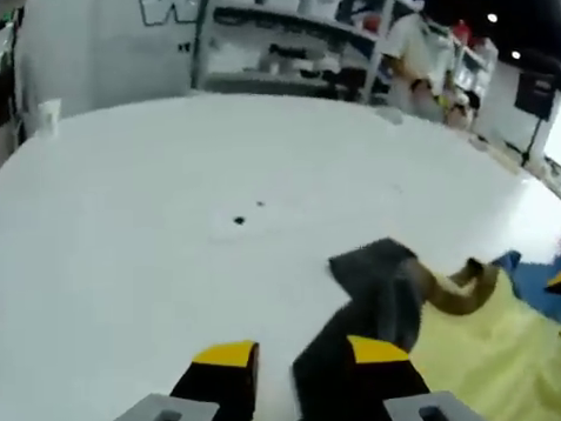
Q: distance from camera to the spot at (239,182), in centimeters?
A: 33.3 cm
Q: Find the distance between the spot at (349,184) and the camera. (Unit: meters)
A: 0.398 m
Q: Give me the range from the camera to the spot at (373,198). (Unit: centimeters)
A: 37.5 cm
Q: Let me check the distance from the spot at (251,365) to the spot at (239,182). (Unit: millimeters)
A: 271 mm
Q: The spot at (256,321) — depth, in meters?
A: 0.169 m
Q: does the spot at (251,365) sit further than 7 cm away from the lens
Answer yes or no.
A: yes
